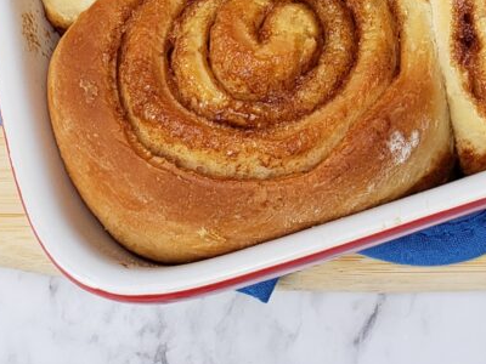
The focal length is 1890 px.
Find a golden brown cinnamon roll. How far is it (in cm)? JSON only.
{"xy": [253, 89], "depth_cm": 41.0}
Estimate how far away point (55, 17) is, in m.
0.438
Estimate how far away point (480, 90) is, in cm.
42.3
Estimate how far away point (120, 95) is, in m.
0.413
